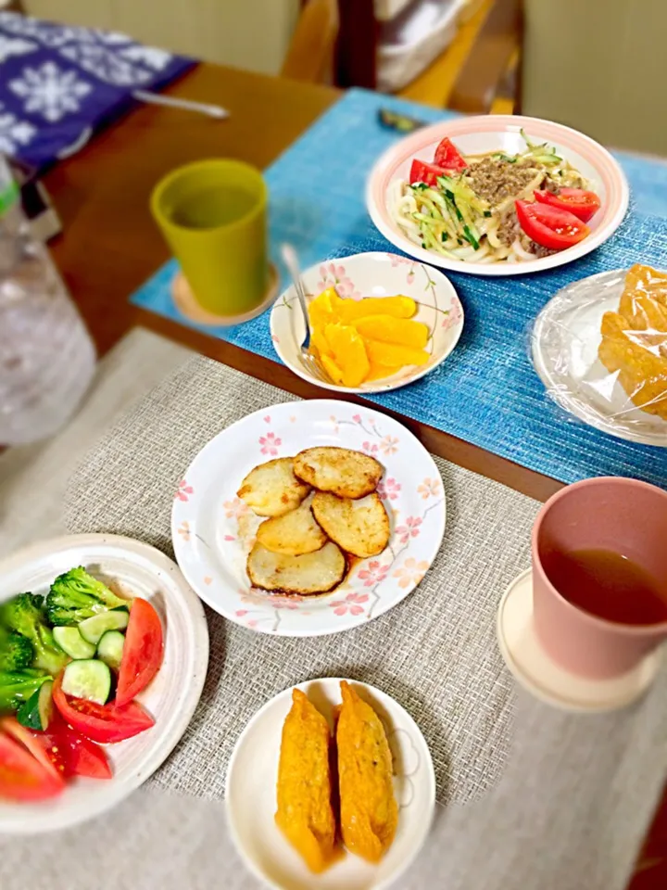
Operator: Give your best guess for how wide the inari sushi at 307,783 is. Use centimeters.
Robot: around 3.2 cm
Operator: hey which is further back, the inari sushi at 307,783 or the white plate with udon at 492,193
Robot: the white plate with udon
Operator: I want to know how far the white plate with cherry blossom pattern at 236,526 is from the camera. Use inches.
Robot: around 24.6 in
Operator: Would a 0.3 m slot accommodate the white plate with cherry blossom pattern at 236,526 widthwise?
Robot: yes
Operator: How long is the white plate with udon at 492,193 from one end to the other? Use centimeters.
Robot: around 20.2 cm
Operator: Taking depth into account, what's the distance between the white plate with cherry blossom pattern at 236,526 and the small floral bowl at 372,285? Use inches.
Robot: around 9.2 in
